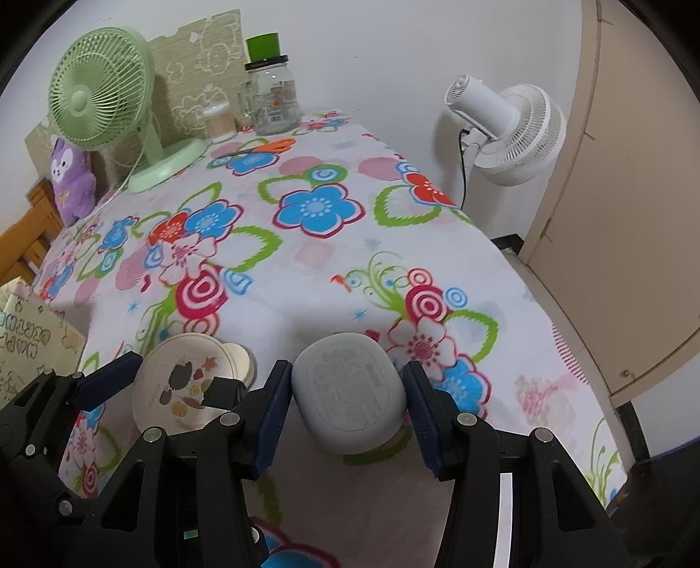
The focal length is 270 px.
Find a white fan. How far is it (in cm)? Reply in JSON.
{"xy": [507, 131], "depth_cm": 42.3}
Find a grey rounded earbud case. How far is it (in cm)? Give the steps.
Location: (348, 391)
Edge pixels: (301, 417), (396, 370)
Span in pixels = sqrt((396 - 301)**2 + (417 - 370)**2) = 106 px
Real span ~ 4.3 cm
Distance from the camera = focal length * real span / span in pixels = 270 * 4.3 / 106 = 11.0 cm
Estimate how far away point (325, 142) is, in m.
0.332
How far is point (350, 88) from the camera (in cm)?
46.2
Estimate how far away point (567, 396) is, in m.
0.117
